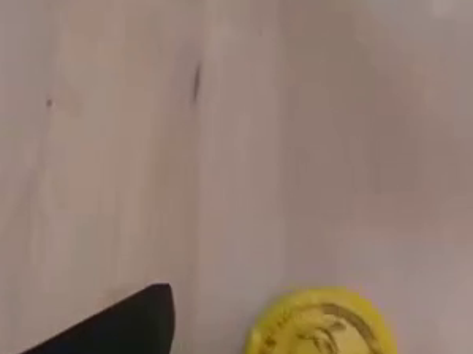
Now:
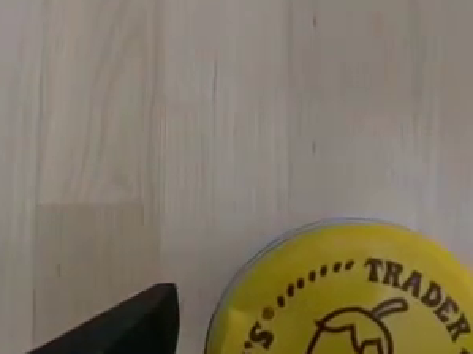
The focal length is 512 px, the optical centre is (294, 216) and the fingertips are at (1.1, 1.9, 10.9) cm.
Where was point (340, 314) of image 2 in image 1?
[310, 330]
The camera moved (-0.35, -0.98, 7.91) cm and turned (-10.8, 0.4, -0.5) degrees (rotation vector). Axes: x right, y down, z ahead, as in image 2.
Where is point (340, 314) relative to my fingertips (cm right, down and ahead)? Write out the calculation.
In image 1: (310, 330)
Lens distortion: small
With the camera's turn undone = (310, 330) rotated by (10.8, -0.4, 0.5) degrees = (306, 232)
Shift in y = 232 - 314 = -82 px
Pixels from centre = 232 - 216 = 16 px
Depth = (focal length * move down - pixels from centre * move ahead) / shift = (512 * (-0.98) - 16 * 7.91) / (-82) = (-501.76 - 126.56) / (-82) = -628.32 / (-82) = 7.7 cm
Right of the camera = (x - centre x) * depth / focal length = (340 - 294) * 7.7 / 512 = 0.7 cm
Down from the camera = (y - centre y) * depth / focal length = (314 - 216) * 7.7 / 512 = 1.5 cm
From the fingertips = (right, down, depth) - fingertips = (0.7, 1.5, 7.7) - (1.1, 1.9, 10.9) = (-0.4, -0.4, -3.2) cm
Between the fingers? maybe
